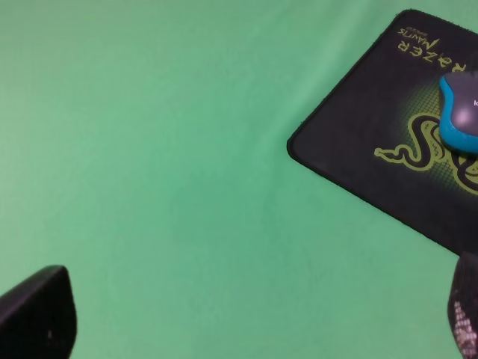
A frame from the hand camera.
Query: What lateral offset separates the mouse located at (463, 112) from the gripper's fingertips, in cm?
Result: 19.2 cm right, approximately.
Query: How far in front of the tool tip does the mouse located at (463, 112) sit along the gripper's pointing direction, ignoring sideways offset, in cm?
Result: About 28.9 cm, forward only.
